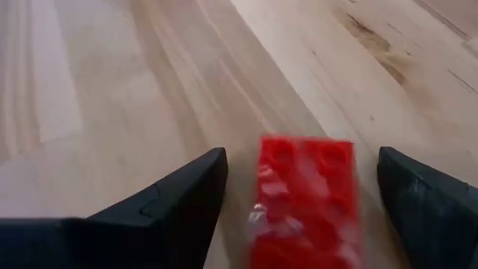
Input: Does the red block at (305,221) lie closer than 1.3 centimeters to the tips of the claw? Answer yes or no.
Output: No
